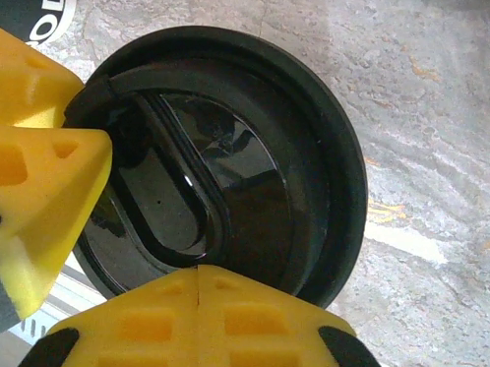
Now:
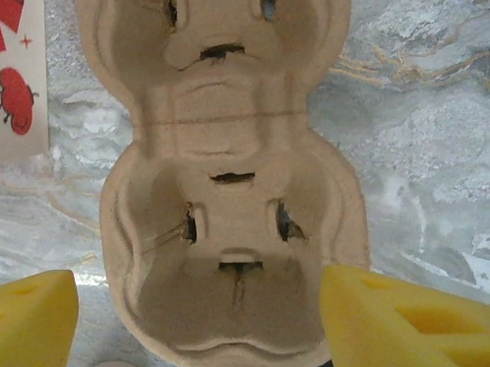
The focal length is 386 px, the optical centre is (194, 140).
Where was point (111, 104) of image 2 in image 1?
out of view
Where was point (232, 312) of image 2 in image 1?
out of view
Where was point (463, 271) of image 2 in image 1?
out of view
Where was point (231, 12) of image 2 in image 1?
out of view
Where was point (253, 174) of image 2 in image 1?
out of view
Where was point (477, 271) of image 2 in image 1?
out of view
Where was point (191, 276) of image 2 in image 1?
out of view
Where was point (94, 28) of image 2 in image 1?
out of view
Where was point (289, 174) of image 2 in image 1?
out of view
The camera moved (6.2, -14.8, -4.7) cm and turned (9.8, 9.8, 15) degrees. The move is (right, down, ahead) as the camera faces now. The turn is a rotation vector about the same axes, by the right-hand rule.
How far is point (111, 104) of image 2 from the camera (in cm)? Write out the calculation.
Match in image 1: out of view, so can't triangulate
Depth ≈ 23.3 cm
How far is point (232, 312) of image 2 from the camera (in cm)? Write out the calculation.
Match in image 1: out of view, so can't triangulate
Depth ≈ 17.3 cm
